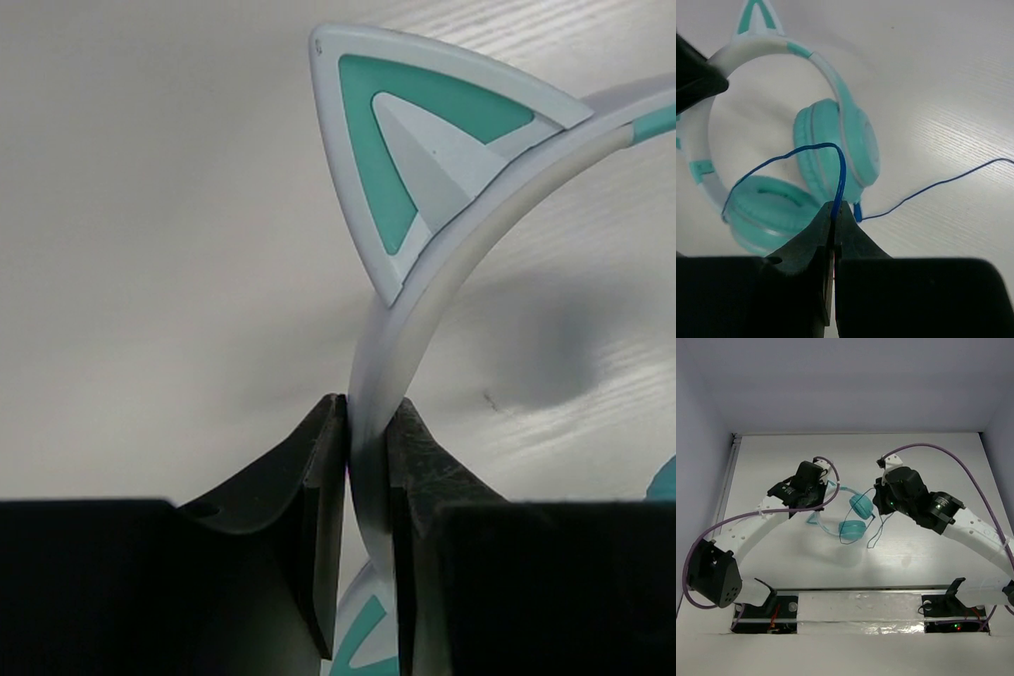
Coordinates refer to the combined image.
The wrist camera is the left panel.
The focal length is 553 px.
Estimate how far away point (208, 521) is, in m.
0.068
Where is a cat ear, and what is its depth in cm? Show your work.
Pixel: (421, 134)
Edge pixels: (320, 28), (477, 195)
Apparent size = √((477 − 320)² + (195 − 28)²) = 229 px
Actual size ≈ 4.1 cm
Distance from the camera = focal length × actual size / apparent size = 553 × 4.1 / 229 = 9.9 cm
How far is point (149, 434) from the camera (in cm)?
28.4
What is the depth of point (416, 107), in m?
0.101
